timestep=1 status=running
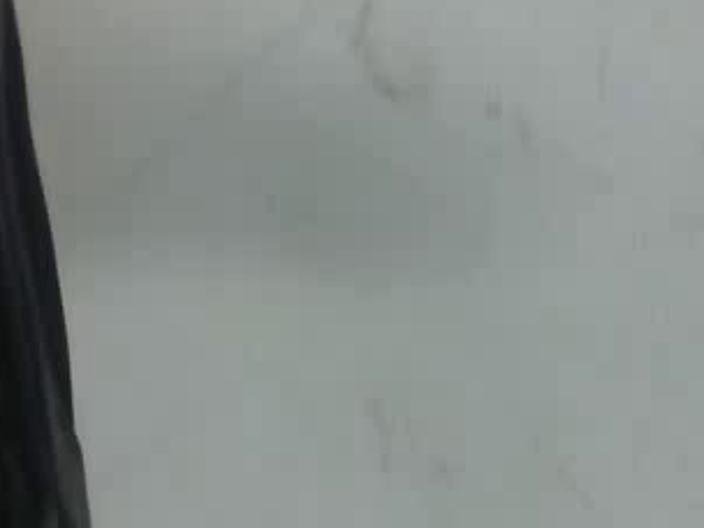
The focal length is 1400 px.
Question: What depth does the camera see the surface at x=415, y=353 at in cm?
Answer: ~31.5 cm

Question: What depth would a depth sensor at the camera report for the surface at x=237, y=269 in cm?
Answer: ~31.3 cm

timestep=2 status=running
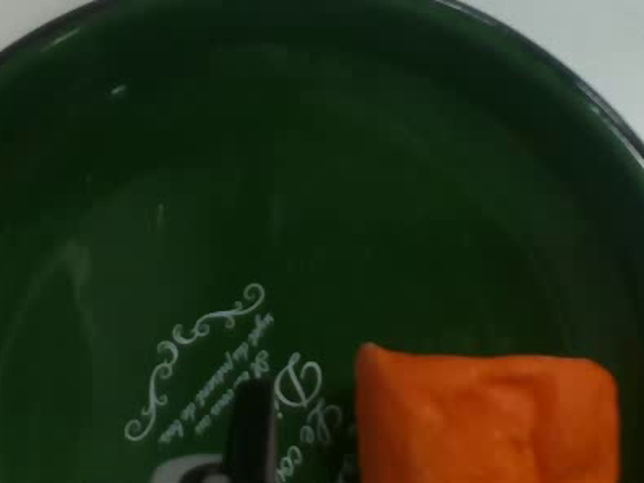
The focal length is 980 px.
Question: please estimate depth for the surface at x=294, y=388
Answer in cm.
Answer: ~26.3 cm

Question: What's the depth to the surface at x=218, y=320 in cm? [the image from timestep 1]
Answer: ~31.2 cm

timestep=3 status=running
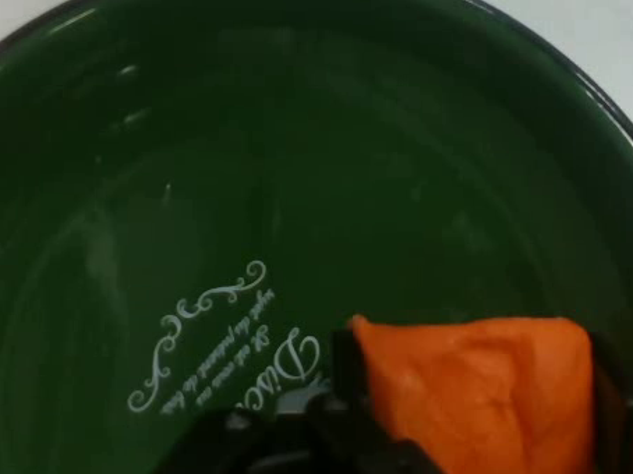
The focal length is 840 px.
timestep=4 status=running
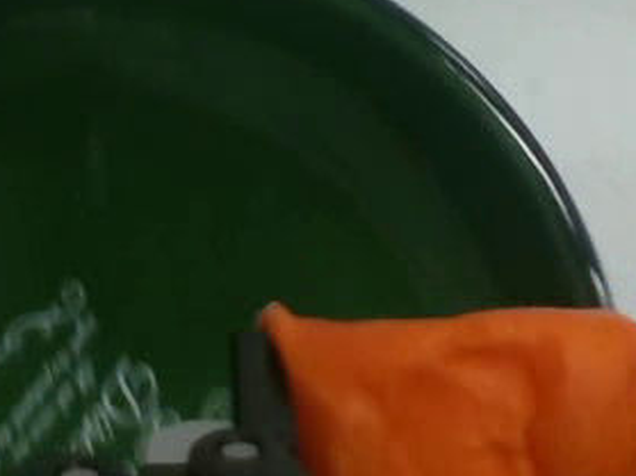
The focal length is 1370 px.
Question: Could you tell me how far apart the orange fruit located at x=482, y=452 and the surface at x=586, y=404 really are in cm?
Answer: ~1.3 cm

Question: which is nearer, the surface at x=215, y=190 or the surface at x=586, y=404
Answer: the surface at x=586, y=404

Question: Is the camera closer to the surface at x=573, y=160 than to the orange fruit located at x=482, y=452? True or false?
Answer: false

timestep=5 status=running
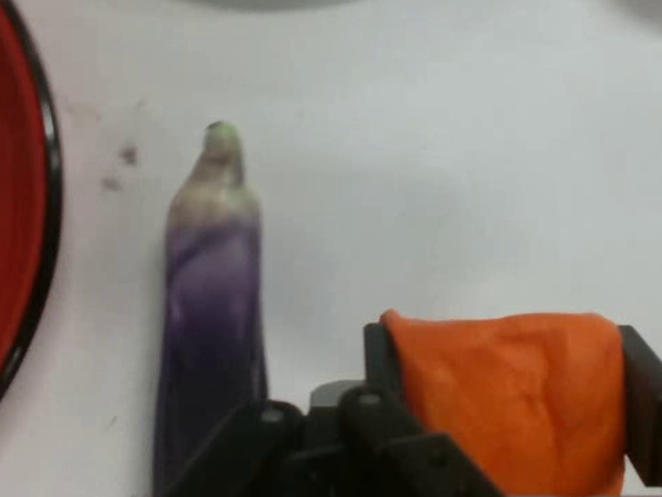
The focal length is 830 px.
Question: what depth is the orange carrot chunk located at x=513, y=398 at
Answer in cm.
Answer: ~15.4 cm

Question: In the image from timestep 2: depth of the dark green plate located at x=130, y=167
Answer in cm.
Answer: ~27.3 cm

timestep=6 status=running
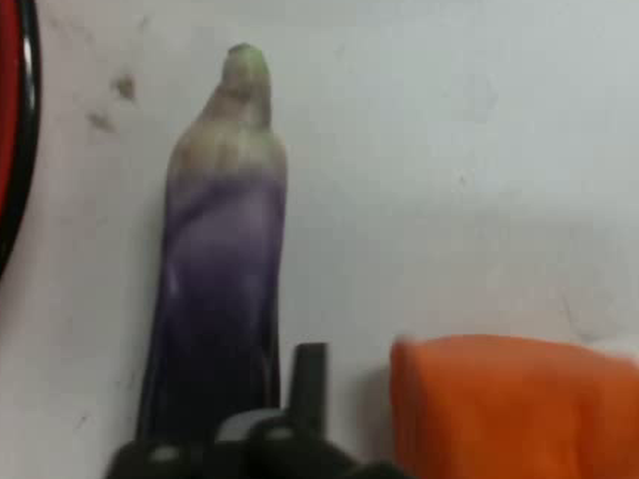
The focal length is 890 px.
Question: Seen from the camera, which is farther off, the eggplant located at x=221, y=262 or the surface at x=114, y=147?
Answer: the surface at x=114, y=147

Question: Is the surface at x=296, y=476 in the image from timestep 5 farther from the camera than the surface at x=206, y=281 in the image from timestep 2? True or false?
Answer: false

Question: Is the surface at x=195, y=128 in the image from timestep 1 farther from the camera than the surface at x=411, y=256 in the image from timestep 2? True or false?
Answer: true

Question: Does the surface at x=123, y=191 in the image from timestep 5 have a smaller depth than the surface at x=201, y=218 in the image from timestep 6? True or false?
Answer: false

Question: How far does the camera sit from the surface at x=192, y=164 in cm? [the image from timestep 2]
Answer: ~27.4 cm

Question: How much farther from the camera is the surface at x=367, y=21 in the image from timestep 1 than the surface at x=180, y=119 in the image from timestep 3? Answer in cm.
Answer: 7.0 cm

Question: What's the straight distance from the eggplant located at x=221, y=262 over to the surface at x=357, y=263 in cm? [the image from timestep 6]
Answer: ~4.3 cm

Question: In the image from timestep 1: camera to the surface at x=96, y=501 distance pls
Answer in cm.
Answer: ~31.0 cm

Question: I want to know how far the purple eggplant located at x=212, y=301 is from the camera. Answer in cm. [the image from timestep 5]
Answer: ~25.6 cm

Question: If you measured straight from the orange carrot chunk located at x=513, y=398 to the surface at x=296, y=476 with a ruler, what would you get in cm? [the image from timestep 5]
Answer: ~4.7 cm

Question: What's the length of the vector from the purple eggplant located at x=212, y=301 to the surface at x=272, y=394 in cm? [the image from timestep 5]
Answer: ~4.2 cm

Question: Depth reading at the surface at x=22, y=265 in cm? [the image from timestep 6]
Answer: ~24.4 cm

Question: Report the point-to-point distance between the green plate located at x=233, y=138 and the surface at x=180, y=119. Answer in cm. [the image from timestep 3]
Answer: ~1.6 cm

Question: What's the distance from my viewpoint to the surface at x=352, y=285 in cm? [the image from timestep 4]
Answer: ~32.3 cm

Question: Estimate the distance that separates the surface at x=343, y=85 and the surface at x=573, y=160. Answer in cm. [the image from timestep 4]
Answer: ~6.2 cm

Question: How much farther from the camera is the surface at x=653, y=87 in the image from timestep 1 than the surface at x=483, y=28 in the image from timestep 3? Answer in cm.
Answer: 9.5 cm

